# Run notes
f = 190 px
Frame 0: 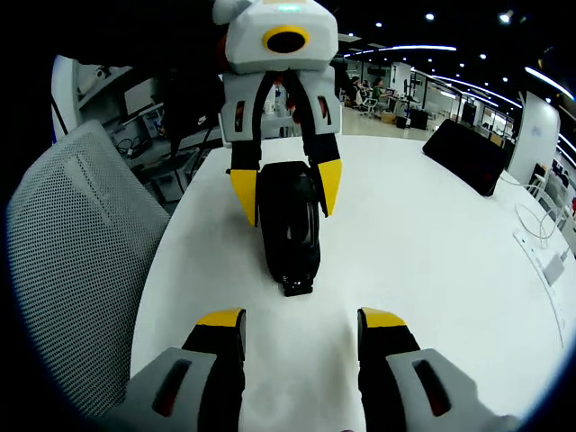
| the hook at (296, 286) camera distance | 14.7 centimeters |
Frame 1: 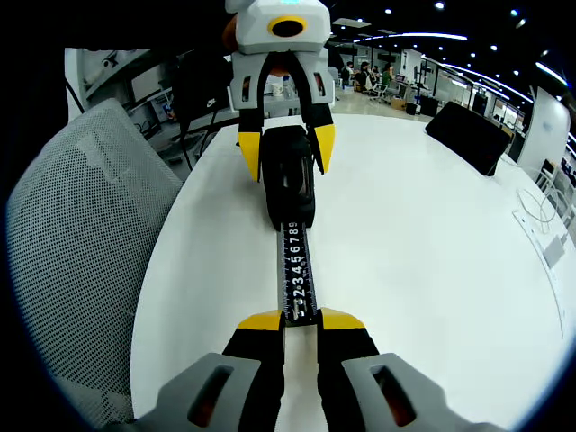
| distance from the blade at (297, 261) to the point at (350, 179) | 14.9 centimeters |
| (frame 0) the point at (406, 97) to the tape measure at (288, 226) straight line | 524.5 centimeters |
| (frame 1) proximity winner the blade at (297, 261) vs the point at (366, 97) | The blade at (297, 261) |
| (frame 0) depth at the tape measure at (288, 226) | 13.0 centimeters |
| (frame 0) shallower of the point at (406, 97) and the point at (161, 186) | The point at (161, 186) |
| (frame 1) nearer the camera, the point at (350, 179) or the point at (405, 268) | The point at (405, 268) |
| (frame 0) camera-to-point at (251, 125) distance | 12.7 centimeters |
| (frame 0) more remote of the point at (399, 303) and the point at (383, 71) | The point at (383, 71) |
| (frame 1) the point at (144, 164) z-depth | 20.3 centimeters |
